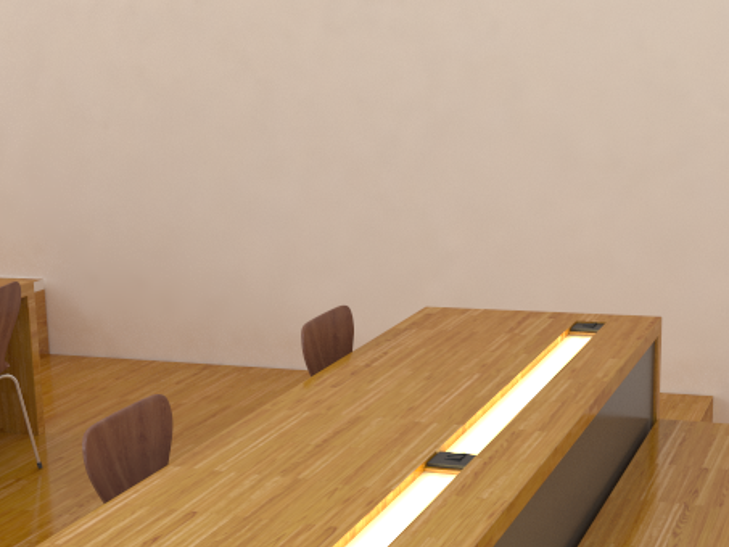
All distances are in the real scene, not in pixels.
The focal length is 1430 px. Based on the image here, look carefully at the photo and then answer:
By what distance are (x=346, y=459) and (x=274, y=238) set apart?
344 cm

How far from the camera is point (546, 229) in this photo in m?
6.00

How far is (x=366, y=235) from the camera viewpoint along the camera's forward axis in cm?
627

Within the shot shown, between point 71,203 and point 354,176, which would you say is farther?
point 71,203

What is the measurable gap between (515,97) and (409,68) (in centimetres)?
47

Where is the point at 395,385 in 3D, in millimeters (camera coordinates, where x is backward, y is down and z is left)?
(-3687, 290, -78)

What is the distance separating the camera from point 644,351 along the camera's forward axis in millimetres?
4183

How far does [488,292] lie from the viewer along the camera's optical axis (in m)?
6.13

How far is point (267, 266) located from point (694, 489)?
3041mm

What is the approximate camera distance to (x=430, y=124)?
6095mm

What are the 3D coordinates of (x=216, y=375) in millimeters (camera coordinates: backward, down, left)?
(-6406, 461, 669)

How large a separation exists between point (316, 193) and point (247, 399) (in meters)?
0.99

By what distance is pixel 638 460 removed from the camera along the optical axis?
4.04m

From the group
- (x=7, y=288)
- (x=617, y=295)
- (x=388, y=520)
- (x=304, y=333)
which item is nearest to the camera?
(x=388, y=520)

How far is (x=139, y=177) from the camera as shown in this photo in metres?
6.61

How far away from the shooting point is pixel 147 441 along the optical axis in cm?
322

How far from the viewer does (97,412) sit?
5.81m

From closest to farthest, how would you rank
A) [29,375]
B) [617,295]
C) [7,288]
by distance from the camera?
[7,288], [29,375], [617,295]

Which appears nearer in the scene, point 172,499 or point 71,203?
point 172,499

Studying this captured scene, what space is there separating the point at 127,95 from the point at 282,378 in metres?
1.49

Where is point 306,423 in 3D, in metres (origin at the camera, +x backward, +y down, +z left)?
(-3.34, 0.35, 0.14)

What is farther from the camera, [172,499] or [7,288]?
[7,288]

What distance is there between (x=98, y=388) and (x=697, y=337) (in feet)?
8.36
